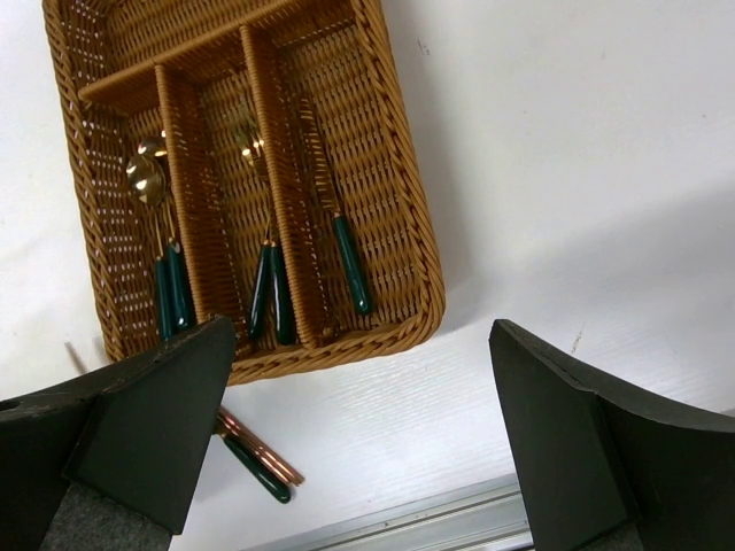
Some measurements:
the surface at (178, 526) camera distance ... 11.1 cm.
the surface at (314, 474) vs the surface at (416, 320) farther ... The surface at (314, 474).
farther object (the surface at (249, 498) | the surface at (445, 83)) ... The surface at (249, 498).
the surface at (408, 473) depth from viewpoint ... 36.6 cm.
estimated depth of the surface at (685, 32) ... 30.9 cm.
